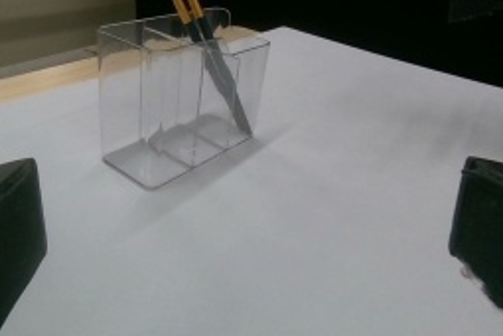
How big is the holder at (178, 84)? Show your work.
Physical size ≈ 11.3 cm
Edges: (182, 23), (188, 169)
Apparent size = √((188 - 182)² + (169 - 23)²) = 146 px
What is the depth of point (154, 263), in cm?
24.1
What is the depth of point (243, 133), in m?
0.363
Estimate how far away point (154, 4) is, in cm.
148.6
